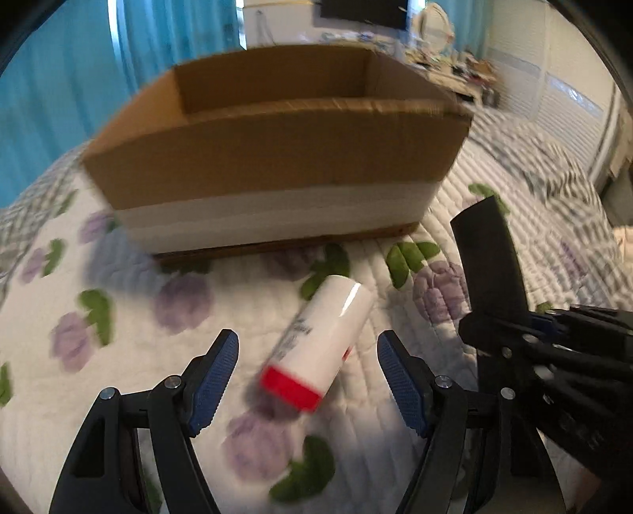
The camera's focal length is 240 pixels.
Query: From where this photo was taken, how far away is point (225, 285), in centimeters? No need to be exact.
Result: approx. 16cm
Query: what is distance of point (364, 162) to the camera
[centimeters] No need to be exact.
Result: approx. 11cm
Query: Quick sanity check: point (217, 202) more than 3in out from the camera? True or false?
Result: true
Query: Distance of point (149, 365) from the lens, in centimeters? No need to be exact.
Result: approx. 13cm
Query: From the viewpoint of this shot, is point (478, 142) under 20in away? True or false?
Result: true
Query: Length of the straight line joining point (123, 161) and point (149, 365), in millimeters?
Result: approx. 125mm
